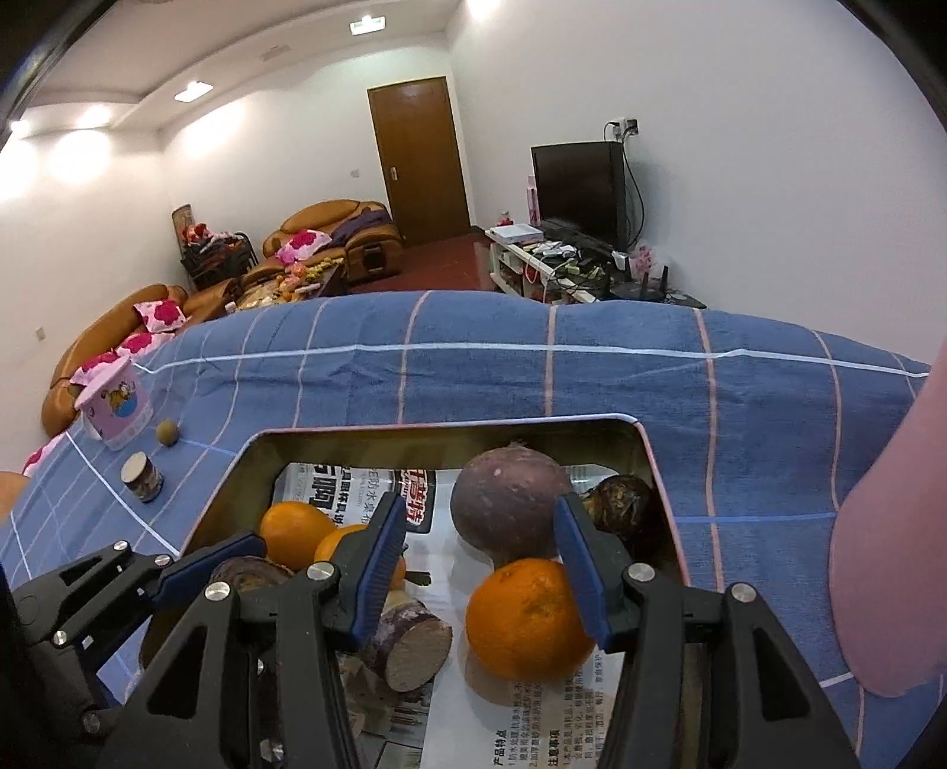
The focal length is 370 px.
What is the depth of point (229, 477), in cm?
15.3
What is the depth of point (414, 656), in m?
0.103
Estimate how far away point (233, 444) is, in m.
0.243
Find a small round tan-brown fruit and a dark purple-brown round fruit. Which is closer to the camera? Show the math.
Small round tan-brown fruit: pixel (169, 433), depth: about 25.5 cm
Dark purple-brown round fruit: pixel (504, 495), depth: about 12.6 cm
Comparison: 12.6 < 25.5
Answer: dark purple-brown round fruit
